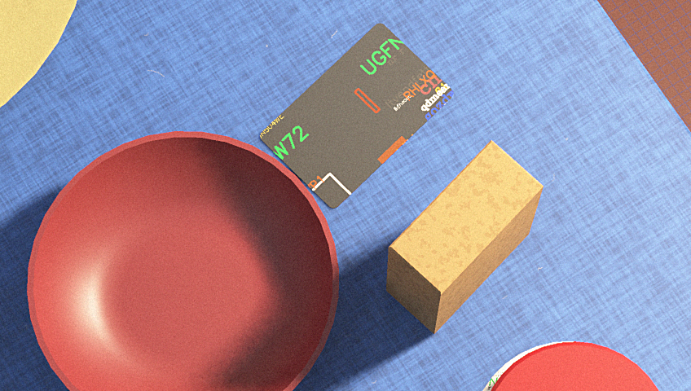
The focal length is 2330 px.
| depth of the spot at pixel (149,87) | 1168 mm. |
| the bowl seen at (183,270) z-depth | 1140 mm. |
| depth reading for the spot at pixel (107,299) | 1137 mm. |
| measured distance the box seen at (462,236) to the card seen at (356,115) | 135 mm. |
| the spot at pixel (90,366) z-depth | 1115 mm. |
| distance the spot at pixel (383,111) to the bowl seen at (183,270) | 128 mm. |
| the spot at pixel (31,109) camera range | 1165 mm. |
